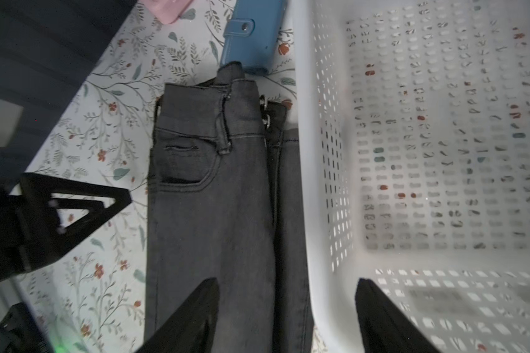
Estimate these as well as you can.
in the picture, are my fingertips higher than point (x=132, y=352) yes
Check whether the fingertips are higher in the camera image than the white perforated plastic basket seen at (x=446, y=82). no
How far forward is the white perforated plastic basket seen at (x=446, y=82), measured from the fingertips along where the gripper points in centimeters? 17.6
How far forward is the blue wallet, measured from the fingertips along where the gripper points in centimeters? 25.4
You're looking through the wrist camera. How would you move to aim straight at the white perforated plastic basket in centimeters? right by 16.2 and up by 6.9
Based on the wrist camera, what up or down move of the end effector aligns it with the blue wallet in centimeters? up by 12.6
